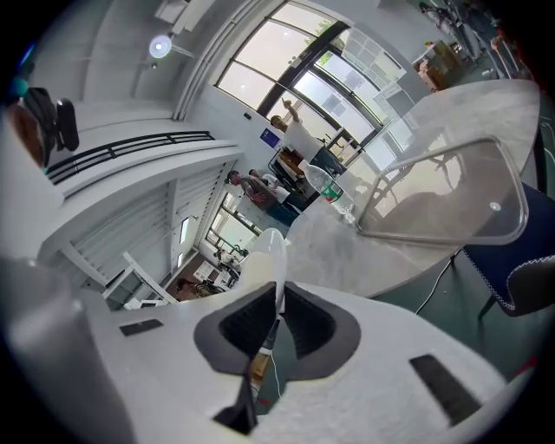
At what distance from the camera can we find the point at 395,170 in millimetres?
313

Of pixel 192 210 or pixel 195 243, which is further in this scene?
pixel 195 243

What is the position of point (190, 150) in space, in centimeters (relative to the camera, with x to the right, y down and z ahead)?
(-166.1, -126.5, 203.8)

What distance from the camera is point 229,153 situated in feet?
9.643

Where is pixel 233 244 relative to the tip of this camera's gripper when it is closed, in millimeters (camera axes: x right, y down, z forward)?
(-1758, 1045, 4855)

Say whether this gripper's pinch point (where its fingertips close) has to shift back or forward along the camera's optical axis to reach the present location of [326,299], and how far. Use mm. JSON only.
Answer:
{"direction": "back", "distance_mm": 32}

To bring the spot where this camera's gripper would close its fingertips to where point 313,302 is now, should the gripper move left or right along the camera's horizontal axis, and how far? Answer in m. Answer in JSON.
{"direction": "right", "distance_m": 0.029}

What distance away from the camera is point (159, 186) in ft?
6.117

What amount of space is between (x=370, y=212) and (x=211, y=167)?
12.104ft

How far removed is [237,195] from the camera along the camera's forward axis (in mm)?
4040

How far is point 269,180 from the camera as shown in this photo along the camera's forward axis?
258.3 cm

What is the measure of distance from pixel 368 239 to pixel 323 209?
37.1 cm

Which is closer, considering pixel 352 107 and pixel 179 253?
pixel 352 107

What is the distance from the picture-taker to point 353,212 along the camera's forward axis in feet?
1.302

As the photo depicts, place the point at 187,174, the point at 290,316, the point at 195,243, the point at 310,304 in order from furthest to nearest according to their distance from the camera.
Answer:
the point at 195,243
the point at 187,174
the point at 290,316
the point at 310,304

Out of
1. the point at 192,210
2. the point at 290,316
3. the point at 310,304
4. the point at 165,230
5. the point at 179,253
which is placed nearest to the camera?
the point at 310,304

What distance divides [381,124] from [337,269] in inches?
153.78

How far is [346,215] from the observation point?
422 mm

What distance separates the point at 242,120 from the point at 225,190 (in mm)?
2208

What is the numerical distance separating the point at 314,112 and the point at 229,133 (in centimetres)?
233.2

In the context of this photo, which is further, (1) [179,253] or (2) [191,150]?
(1) [179,253]

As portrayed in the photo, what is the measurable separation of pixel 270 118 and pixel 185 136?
7.397ft

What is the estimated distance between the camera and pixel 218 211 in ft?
15.176

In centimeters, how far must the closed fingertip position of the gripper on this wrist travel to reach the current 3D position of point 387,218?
30.9

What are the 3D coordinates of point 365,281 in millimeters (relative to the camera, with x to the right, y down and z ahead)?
(171, 126, 213)

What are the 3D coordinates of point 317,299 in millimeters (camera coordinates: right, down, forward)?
(25, 53, 74)

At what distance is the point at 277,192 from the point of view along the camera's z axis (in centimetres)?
259.9
